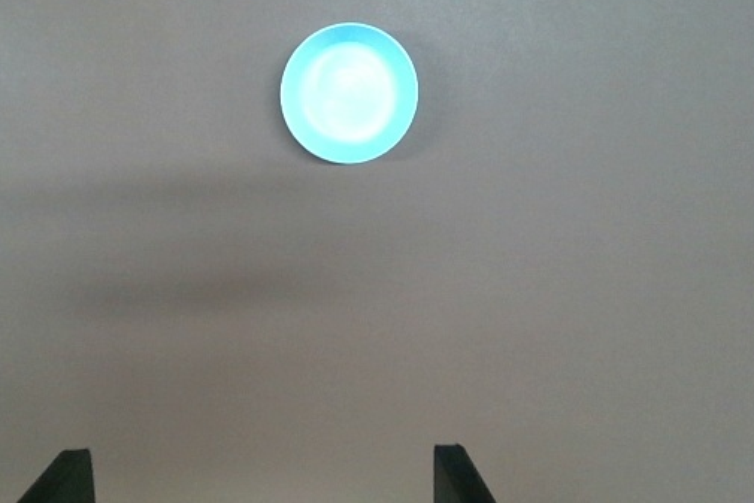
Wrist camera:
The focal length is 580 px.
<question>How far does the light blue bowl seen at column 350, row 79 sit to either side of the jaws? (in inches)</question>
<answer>right by 2.3</answer>
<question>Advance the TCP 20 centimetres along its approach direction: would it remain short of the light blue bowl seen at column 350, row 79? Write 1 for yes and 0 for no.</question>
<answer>1</answer>
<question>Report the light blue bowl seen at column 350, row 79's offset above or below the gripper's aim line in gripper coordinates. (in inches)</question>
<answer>up by 6.6</answer>
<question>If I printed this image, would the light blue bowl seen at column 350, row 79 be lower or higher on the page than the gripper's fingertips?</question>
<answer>higher</answer>
